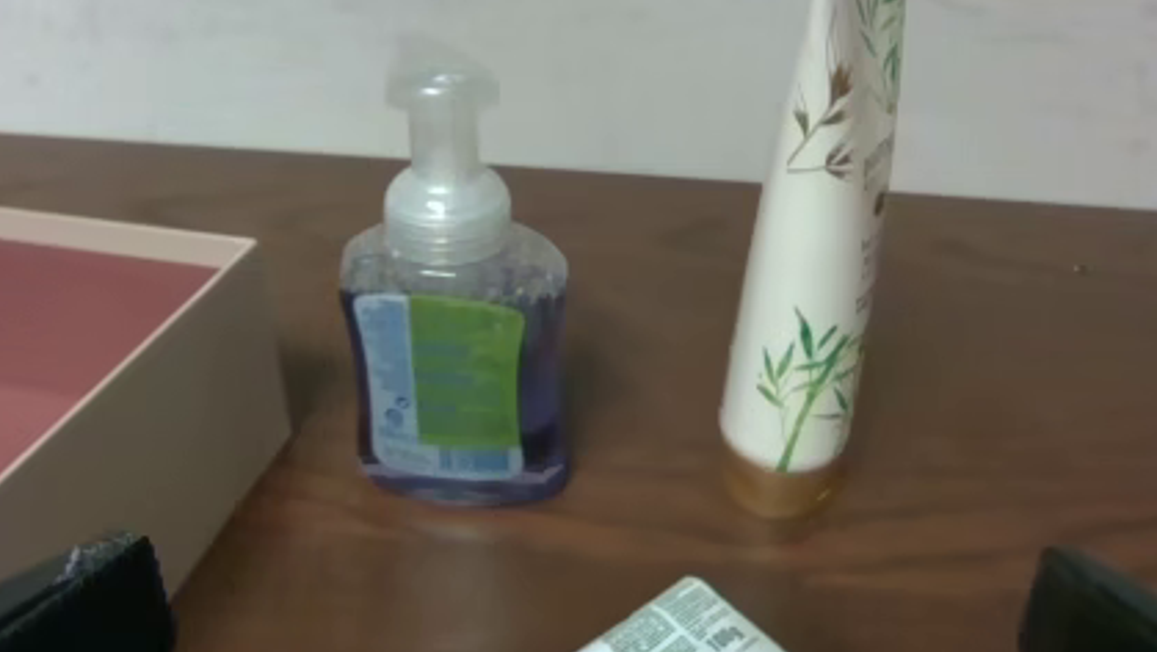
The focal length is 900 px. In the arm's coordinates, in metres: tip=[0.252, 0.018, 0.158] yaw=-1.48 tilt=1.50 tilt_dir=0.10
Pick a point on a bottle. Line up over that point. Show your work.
Bottle: at (457, 274)
Spot straight below the gripper: below the image
Error right in the image ≈ -0.043 m
Error up in the image ≈ 0.192 m
Image right, in the arm's axes = (cos(yaw), sin(yaw)) = (cos(-1.48), sin(-1.48)) = (0.091, -0.996)
Image up, in the arm's axes = (-sin(yaw), cos(yaw)) = (0.996, 0.091)
Move = error right × image right + error up × image up = -0.043 × (0.091, -0.996) + 0.192 × (0.996, 0.091) = (0.187, 0.060) m
Target = tip + move = (0.252, 0.018) + (0.187, 0.060) = (0.439, 0.078) m
Length of the move = √(0.187² + 0.060²) = 0.196 m
Lined up already (within 0.02 m)? 0.196 ≥ 0.02, so no
